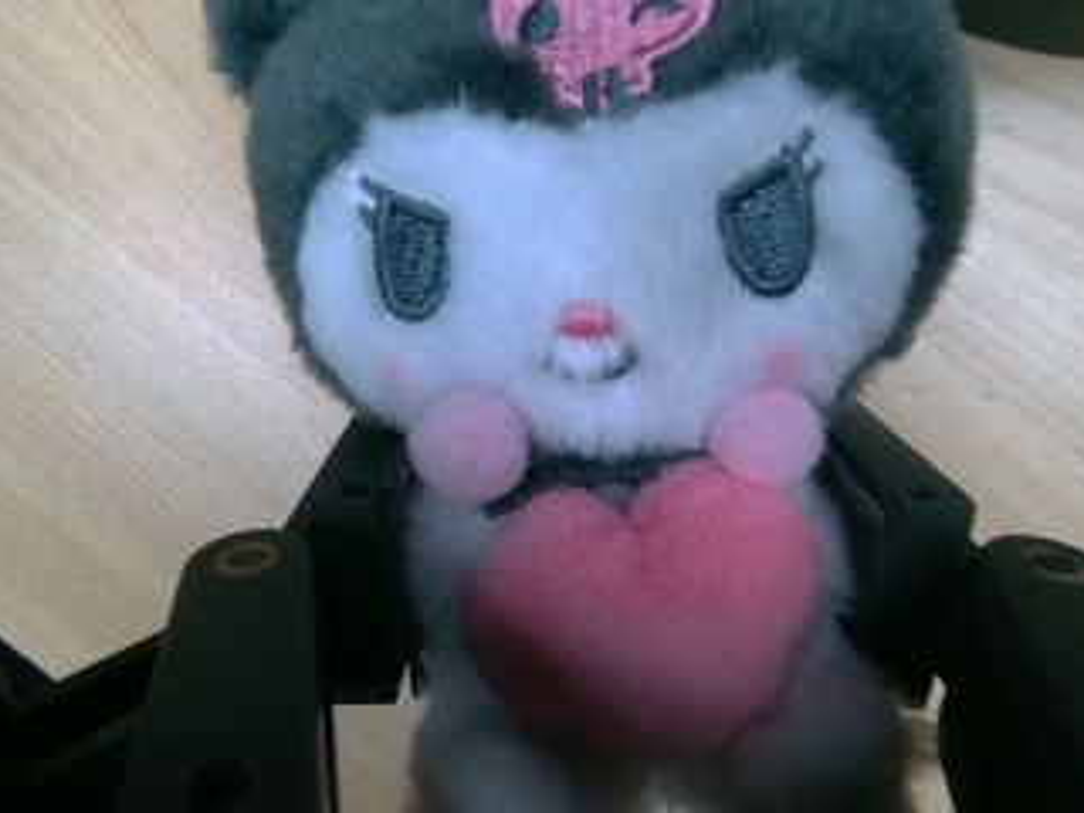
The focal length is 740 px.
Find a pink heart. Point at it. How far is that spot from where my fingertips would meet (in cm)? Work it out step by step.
Where the fingertips would meet: pixel (602, 449), depth ≈ 11.2 cm
Pink heart: pixel (638, 611), depth ≈ 6.4 cm
Forward = object depth - fingertip depth = 6.4 - 11.2 = -4.8 cm
Right of the fingertips ≈ -0.1 cm
Down from the fingertips ≈ 1.1 cm
Total distance = √(forward² + right² + down²) = √((-4.8)² + (-0.1)² + 1.1²) = 4.9 cm
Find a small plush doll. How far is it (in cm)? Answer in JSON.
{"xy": [611, 201], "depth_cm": 6.2}
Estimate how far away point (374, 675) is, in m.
0.078
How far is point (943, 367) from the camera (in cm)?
15.0
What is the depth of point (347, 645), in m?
0.077
